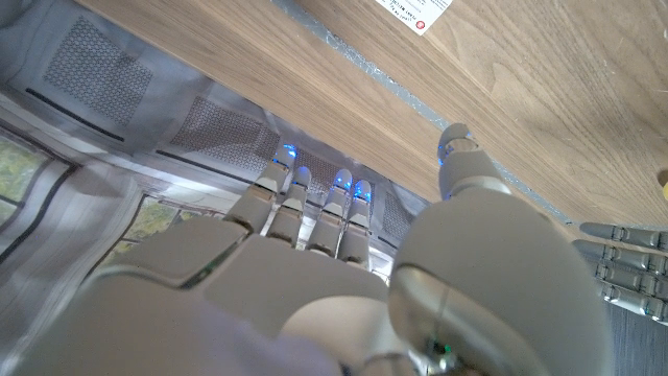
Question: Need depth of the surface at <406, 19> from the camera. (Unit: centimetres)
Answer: Roughly 19.7 cm

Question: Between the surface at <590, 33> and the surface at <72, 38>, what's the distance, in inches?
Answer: Roughly 24.5 in

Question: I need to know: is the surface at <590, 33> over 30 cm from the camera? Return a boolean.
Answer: False

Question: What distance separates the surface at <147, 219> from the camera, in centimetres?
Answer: Roughly 36.3 cm

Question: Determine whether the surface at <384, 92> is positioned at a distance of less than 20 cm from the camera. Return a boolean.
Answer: False

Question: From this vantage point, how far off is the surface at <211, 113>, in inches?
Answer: Roughly 16.9 in

